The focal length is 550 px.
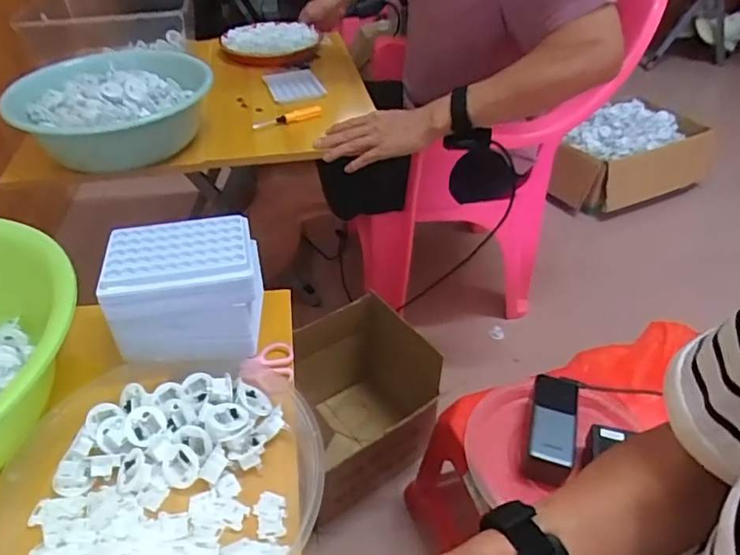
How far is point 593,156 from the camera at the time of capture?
5.109 ft

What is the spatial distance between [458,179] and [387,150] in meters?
0.207

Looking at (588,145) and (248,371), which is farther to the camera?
(588,145)

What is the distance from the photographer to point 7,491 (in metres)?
0.408

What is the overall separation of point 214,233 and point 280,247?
1.756 feet

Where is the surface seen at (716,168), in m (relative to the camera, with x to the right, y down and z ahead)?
(0.990, -0.312, 1.650)

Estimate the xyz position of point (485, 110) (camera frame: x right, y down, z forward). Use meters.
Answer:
(0.156, -0.228, 0.761)

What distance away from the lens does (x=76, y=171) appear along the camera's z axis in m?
0.760

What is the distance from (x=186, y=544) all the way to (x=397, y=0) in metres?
1.313

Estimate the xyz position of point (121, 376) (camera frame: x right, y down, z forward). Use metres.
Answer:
(-0.232, 0.093, 0.500)

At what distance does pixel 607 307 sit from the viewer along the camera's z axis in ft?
4.948

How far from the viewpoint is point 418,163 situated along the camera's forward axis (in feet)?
2.983

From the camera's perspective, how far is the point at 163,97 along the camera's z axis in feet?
2.663

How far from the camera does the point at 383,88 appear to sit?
1.159 metres

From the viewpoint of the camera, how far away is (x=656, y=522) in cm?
33.3

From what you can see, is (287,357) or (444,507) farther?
(444,507)

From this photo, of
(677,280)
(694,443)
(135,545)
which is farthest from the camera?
(677,280)

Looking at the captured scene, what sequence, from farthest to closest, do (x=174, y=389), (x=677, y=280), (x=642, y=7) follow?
(x=677, y=280)
(x=642, y=7)
(x=174, y=389)

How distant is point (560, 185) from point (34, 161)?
1275mm

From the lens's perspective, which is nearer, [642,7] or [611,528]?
[611,528]

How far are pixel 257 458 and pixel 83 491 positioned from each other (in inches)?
5.39

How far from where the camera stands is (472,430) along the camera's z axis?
2.409ft

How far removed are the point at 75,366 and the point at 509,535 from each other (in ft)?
1.725
